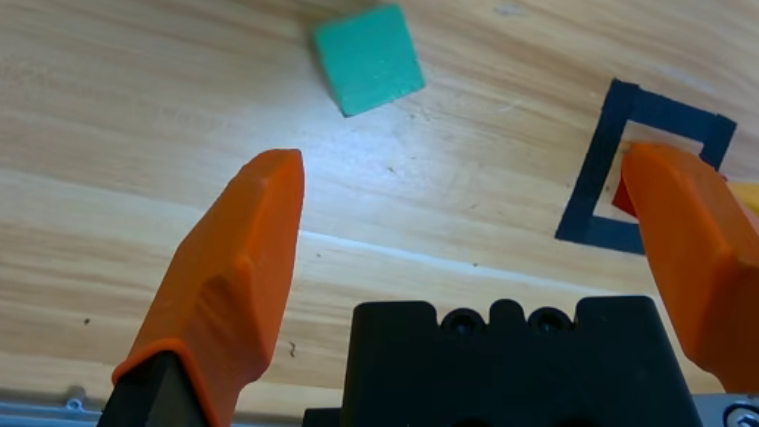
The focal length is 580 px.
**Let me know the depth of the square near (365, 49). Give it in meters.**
0.26 meters, roughly.

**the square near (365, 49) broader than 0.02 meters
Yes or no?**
Yes

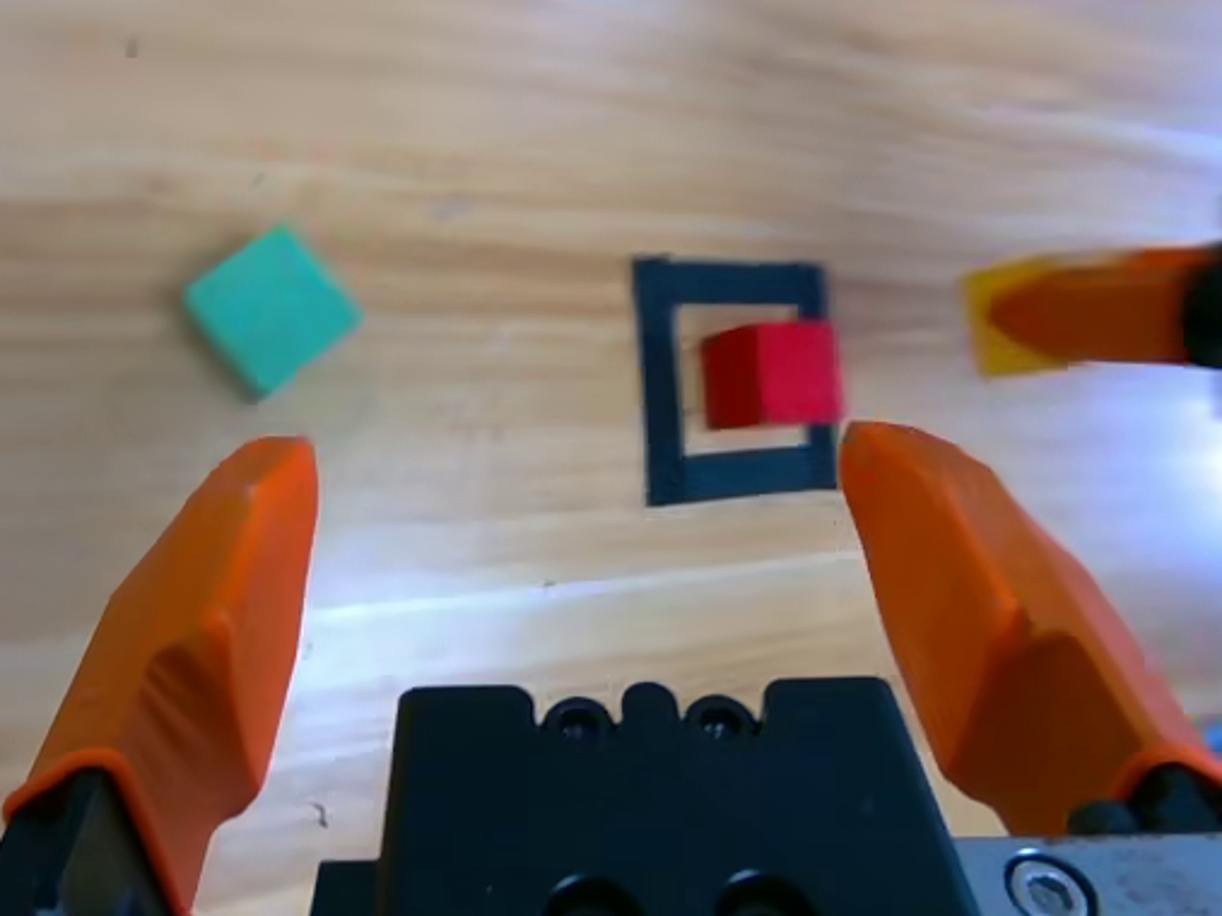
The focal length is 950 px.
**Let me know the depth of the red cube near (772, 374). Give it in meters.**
0.36 meters, roughly.

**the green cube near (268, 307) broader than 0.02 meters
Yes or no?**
Yes

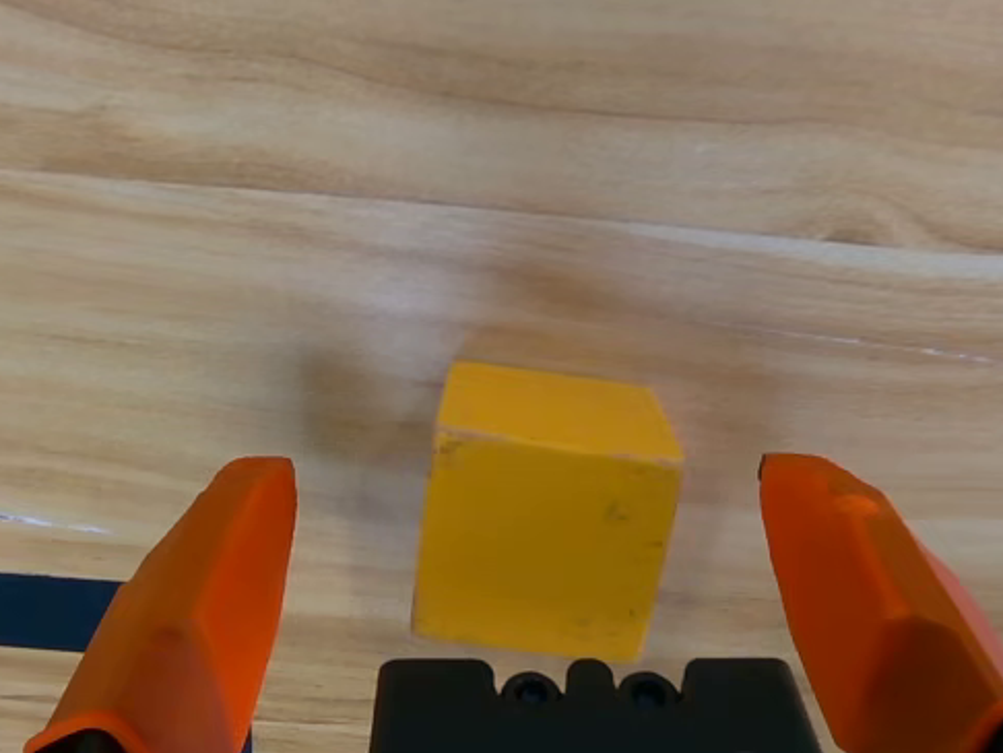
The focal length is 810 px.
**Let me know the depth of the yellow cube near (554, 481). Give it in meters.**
0.13 meters, roughly.

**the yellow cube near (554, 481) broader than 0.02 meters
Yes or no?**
Yes

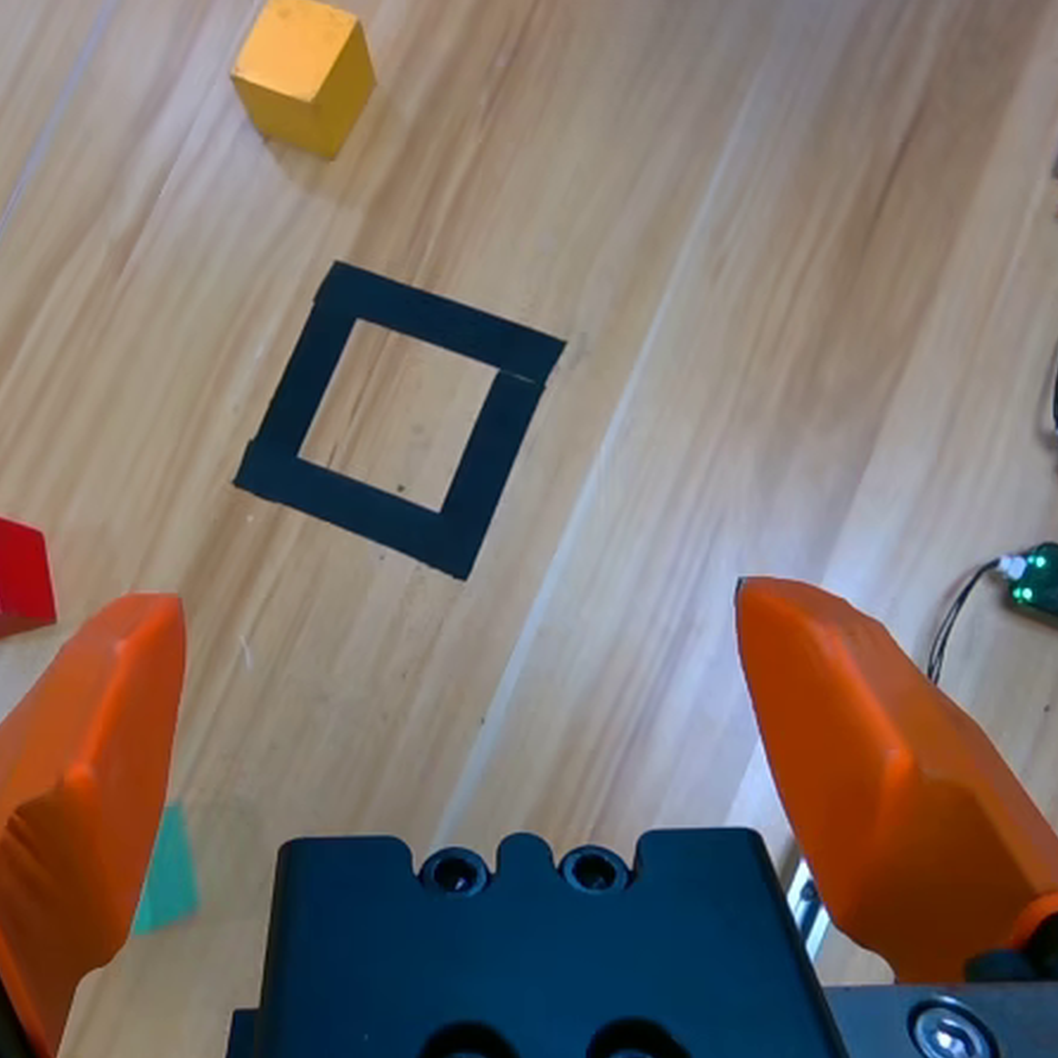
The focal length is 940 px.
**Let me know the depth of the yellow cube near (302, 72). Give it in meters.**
0.36 meters, roughly.

